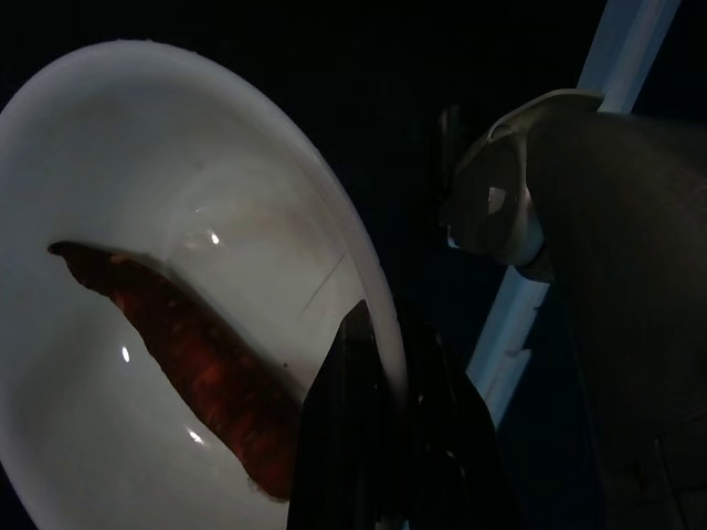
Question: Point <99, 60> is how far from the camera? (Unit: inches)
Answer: around 3.4 inches

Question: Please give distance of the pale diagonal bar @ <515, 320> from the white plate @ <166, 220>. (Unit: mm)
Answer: around 597 millimeters

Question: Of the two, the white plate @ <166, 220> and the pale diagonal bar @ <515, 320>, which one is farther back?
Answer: the pale diagonal bar

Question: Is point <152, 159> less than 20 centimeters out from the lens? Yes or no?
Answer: yes

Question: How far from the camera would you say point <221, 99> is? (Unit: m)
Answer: around 0.079 meters

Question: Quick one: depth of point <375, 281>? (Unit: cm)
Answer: around 7.5 centimeters

